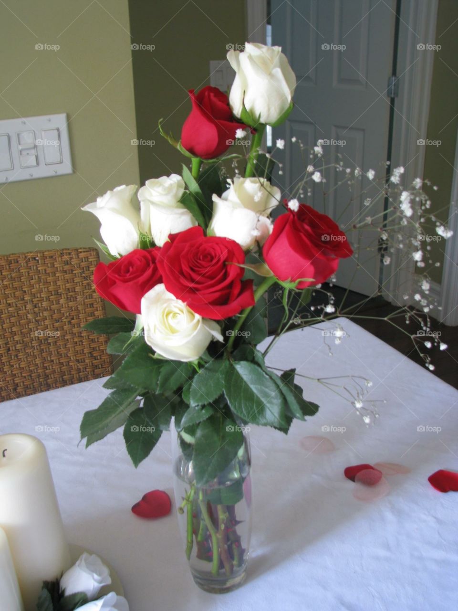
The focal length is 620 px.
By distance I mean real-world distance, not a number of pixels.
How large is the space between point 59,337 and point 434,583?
82 centimetres

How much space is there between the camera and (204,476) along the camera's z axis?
579 mm

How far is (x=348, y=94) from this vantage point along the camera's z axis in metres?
2.70

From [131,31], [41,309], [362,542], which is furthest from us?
[131,31]

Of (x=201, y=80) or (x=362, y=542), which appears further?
(x=201, y=80)

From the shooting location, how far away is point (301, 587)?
665 millimetres

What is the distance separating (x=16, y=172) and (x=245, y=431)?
0.90 metres

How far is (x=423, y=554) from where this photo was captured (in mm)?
704

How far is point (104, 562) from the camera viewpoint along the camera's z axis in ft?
2.23

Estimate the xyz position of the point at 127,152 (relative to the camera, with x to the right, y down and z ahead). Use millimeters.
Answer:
(-228, -345, 1388)

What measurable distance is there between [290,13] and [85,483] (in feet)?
8.61

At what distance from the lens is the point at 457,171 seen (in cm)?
249

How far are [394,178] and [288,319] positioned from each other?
0.21 m

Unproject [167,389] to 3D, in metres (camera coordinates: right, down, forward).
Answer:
(-0.06, 0.08, 0.57)

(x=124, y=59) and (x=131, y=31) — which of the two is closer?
(x=124, y=59)

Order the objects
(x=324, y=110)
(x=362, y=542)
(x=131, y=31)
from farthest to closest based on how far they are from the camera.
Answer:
1. (x=324, y=110)
2. (x=131, y=31)
3. (x=362, y=542)

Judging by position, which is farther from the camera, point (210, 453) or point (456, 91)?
point (456, 91)

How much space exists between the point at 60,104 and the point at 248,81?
854 millimetres

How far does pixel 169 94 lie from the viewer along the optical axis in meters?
2.32

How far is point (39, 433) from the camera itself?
923 millimetres

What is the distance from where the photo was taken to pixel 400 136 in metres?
2.61

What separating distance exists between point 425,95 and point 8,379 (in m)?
2.05

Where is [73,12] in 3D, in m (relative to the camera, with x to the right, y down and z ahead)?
(-0.31, -0.59, 1.24)
